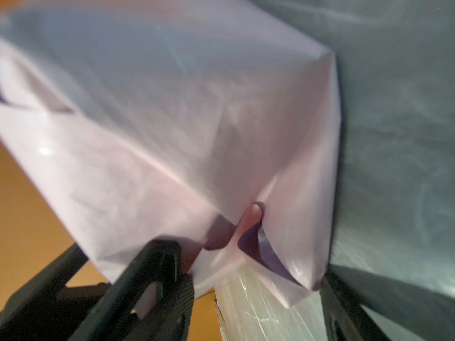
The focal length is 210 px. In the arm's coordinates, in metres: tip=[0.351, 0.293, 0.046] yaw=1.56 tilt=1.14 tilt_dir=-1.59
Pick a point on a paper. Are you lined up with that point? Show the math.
Paper: pixel (164, 115)
Where the gripper would land, going straight down: (255, 284)
Error right in the image ≈ 0.003 m
Error up in the image ≈ 0.076 m
Image right, in the arm's axes = (cos(yaw), sin(yaw)) = (cos(1.56), sin(1.56)) = (0.011, 1.000)
Image up, in the arm's axes = (-sin(yaw), cos(yaw)) = (-1.000, 0.011)
Move = error right · image right + error up · image up = 0.003 · (0.011, 1.000) + 0.076 · (-1.000, 0.011) = (-0.076, 0.004) m
New position = tip + move = (0.351, 0.293) + (-0.076, 0.004) = (0.275, 0.297) m
Length of the move = √((-0.076)² + 0.004²) = 0.076 m
Lined up (within 0.02 m)? 0.076 ≥ 0.02, so no
